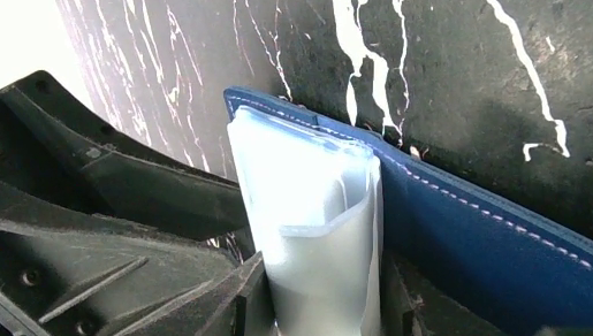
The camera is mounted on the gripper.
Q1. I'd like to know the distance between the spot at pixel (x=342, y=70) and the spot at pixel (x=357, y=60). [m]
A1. 0.009

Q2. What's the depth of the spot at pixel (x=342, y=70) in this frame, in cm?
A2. 14.1

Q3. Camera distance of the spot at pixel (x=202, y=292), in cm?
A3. 10.6

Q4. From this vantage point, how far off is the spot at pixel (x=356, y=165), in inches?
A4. 5.2

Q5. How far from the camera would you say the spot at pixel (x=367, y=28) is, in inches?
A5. 4.9

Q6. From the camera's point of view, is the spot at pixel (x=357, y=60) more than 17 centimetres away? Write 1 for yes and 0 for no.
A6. 0

